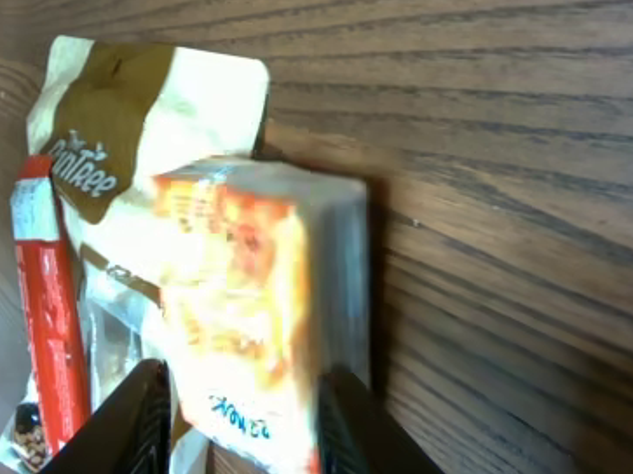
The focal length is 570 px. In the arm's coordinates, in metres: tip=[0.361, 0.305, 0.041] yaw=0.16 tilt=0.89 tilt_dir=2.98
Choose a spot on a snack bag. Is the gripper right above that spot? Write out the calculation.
Snack bag: at (264, 236)
Where the gripper would land: (419, 313)
Error right in the image ≈ -0.017 m
Error up in the image ≈ 0.019 m
Image right, in the arm's axes = (cos(yaw), sin(yaw)) = (cos(0.16), sin(0.16)) = (0.987, 0.159)
Image up, in the arm's axes = (-sin(yaw), cos(yaw)) = (-0.159, 0.987)
Move = error right × image right + error up × image up = -0.017 × (0.987, 0.159) + 0.019 × (-0.159, 0.987) = (-0.020, 0.016) m
Goal = tip + move = (0.361, 0.305) + (-0.020, 0.016) = (0.341, 0.321) m
Length of the move = √((-0.020)² + 0.016²) = 0.026 m
Lined up (within 0.02 m)? 0.026 ≥ 0.02, so no
